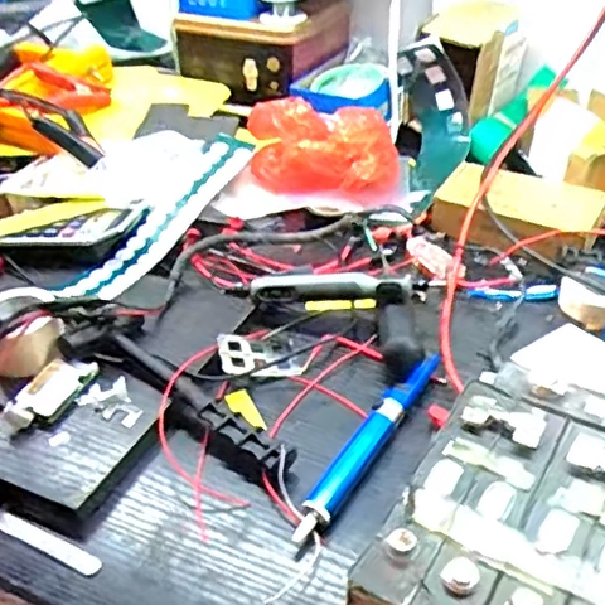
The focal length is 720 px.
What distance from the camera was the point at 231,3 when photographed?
86.6 cm

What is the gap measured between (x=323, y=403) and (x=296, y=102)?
0.348 metres

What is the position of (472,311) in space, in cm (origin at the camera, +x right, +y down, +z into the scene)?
(14.7, 0.8, 63.0)

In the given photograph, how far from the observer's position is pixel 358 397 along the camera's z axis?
0.565m

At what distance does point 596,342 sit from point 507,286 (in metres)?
0.102

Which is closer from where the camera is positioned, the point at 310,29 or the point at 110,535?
the point at 110,535

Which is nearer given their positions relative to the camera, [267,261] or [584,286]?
[584,286]

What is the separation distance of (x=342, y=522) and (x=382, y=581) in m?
0.150

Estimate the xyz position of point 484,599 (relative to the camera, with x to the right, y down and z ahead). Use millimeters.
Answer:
(76, 124, 303)

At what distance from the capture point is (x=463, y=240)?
26.20 inches

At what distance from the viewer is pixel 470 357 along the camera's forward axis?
57.8 cm

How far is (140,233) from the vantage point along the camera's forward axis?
2.270 ft

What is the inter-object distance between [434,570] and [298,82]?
2.244 ft

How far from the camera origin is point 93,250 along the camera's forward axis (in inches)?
26.62

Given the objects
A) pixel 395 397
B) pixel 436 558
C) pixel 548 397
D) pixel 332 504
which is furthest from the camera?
pixel 395 397

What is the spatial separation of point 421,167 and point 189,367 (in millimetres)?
425

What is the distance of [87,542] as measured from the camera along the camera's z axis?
45.3 cm

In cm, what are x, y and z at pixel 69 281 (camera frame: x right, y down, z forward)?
(-21.3, -1.9, 66.5)

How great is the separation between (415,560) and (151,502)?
0.217 meters

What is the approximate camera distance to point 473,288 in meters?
0.649

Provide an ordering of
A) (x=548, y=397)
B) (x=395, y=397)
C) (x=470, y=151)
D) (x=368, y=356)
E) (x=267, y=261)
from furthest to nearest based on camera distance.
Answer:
(x=470, y=151)
(x=267, y=261)
(x=368, y=356)
(x=395, y=397)
(x=548, y=397)

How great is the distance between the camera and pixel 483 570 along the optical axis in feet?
1.026

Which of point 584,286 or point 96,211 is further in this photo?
point 96,211
